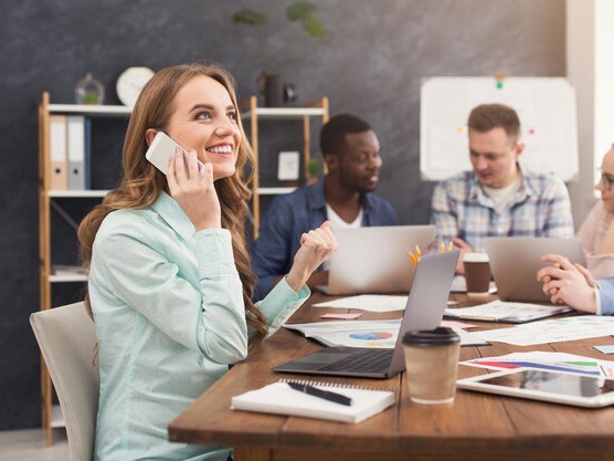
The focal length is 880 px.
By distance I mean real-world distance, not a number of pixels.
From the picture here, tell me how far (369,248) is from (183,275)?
1262 mm

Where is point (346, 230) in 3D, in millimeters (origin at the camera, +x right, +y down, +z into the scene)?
(126, 0, 2817)

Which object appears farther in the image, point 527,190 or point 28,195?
point 28,195

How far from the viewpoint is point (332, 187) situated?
3.85 metres

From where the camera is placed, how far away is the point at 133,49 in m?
4.48

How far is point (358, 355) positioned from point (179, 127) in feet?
2.04

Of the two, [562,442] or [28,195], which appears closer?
[562,442]

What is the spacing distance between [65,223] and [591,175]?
267cm

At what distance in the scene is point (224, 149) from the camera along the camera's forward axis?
6.14ft

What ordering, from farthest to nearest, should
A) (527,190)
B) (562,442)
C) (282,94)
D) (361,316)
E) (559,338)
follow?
1. (282,94)
2. (527,190)
3. (361,316)
4. (559,338)
5. (562,442)

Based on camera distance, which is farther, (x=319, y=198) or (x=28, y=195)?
(x=28, y=195)

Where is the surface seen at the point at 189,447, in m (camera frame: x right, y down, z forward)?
(-0.21, 0.38, 1.54)

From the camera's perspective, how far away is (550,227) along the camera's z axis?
11.8 feet

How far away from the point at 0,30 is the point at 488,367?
3612mm

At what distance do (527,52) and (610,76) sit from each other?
1.77 ft

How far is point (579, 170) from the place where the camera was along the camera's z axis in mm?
4493

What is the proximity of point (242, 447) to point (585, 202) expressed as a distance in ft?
12.0

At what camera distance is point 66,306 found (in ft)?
5.81

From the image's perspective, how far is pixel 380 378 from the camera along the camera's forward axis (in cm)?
140

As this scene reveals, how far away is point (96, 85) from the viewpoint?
426cm

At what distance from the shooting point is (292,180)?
4.44 metres

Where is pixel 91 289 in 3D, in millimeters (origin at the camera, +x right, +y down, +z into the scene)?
(-408, 111, 1666)

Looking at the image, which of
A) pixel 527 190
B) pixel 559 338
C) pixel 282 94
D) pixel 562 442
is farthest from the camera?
pixel 282 94
